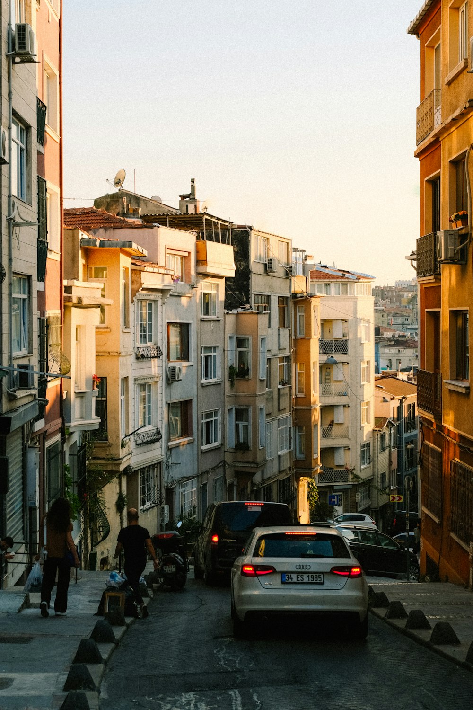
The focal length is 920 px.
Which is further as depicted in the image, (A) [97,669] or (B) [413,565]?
(B) [413,565]

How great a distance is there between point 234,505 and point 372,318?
168 feet

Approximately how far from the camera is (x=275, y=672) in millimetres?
9234

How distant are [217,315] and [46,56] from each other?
20.6m

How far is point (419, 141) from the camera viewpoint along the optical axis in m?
23.6

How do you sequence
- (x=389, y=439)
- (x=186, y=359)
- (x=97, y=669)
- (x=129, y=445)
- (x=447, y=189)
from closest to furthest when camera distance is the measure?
(x=97, y=669) < (x=447, y=189) < (x=129, y=445) < (x=186, y=359) < (x=389, y=439)

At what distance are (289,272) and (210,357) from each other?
11.2 metres

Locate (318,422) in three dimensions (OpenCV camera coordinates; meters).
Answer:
(4.83, 4.00, 54.09)

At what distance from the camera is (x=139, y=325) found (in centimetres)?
3262

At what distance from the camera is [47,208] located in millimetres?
21938

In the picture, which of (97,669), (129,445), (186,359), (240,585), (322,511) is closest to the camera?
(97,669)

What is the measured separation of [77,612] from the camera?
13367 mm

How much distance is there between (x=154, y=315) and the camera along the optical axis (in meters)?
33.9

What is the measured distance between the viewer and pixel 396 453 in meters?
73.3

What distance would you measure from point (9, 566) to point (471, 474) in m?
9.12

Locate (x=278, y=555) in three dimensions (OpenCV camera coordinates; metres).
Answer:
(0.52, 2.48, 11.35)

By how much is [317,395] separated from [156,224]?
21.4 m

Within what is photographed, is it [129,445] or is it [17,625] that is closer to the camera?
[17,625]

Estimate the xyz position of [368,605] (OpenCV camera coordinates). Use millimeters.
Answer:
(1606, 3053, 11203)

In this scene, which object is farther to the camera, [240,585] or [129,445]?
[129,445]

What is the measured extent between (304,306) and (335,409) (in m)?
14.2

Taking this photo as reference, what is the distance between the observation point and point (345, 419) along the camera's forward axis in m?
63.7

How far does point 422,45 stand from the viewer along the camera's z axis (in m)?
24.5
